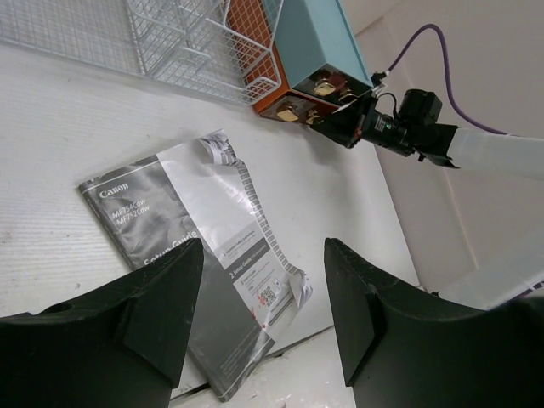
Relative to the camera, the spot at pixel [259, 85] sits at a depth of 51.9 centimetres.
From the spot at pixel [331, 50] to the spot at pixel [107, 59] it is 30.5 centimetres.
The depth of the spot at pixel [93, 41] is 37.4 centimetres.
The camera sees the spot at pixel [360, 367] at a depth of 8.7 centimetres.
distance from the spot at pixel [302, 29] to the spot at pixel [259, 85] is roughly 10.1 centimetres
